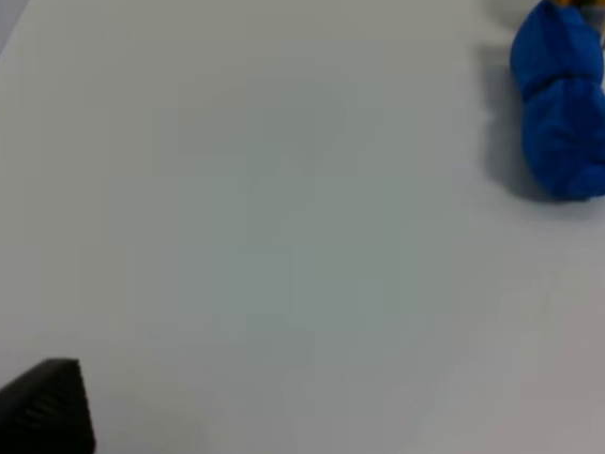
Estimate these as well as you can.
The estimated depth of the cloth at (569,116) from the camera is 40.4 centimeters.
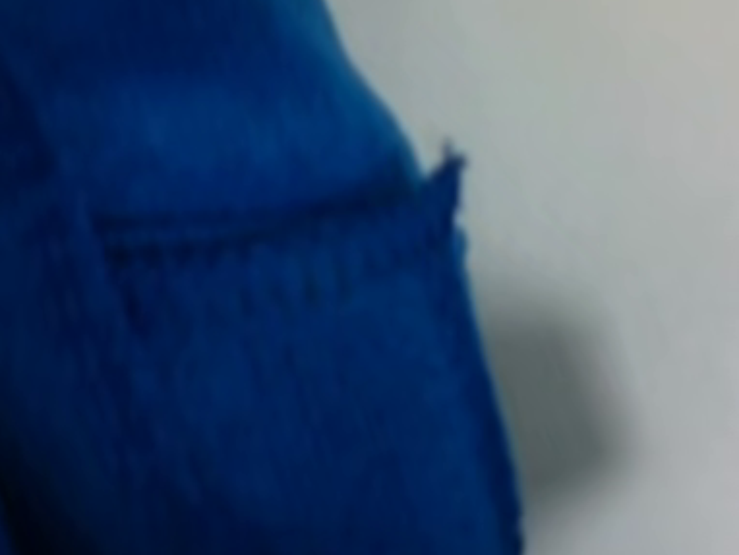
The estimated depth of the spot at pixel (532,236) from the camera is 13.2 centimeters.
